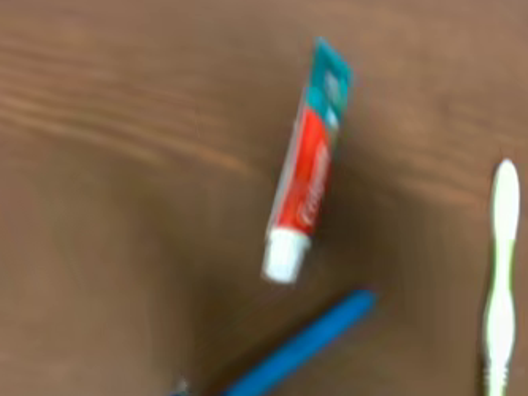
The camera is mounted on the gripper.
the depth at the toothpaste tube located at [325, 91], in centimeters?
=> 29.6
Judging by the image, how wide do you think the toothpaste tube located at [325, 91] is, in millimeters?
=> 23
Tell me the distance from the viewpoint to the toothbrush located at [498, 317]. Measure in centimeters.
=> 27.8
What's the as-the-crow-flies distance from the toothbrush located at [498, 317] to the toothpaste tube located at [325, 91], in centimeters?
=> 16.0
